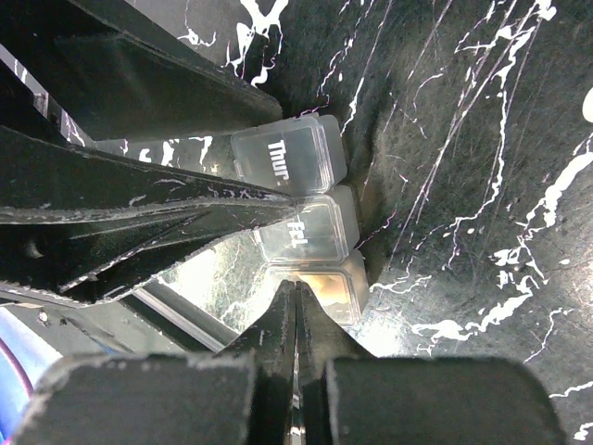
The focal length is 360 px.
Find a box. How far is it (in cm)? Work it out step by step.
Location: (291, 157)
Edge pixels: (236, 170), (342, 148)
Apparent size = √((342 - 236)² + (170 - 148)²) = 108 px
Physical size ≈ 4.2 cm
Depth = focal length × physical size / apparent size = 360 × 4.2 / 108 = 14.0 cm
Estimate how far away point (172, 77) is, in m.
0.12
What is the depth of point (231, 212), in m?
0.12
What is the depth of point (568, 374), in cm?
13.8
